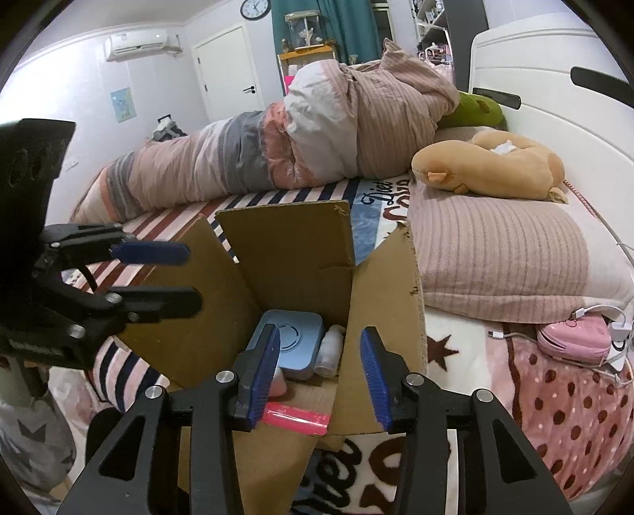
Question: 0.4 m: is the spot at [485, 94] farther than that from the camera? Answer yes or no.
Answer: Yes.

Question: Kindly provide the distance between the spot at [516, 203] and the spot at [207, 107].
Answer: It's about 3.835 m.

Question: At what distance from the camera does the spot at [207, 107] appear?
Answer: The camera is 2.707 m from the spot at [207, 107].

Question: Find out if the spot at [350, 428] is farther than 0.3 m from the camera
Answer yes or no.
Answer: No.

Question: How far away does the spot at [516, 203] sit from the point where this was shot?
Answer: Maybe 0.279 m.

Question: Which is nearer to the camera, would you say: the spot at [380, 201] or the spot at [287, 68]?
Answer: The nearer one is the spot at [380, 201].

Question: Quick one: depth of the spot at [356, 132]?
Answer: Around 0.496 m.

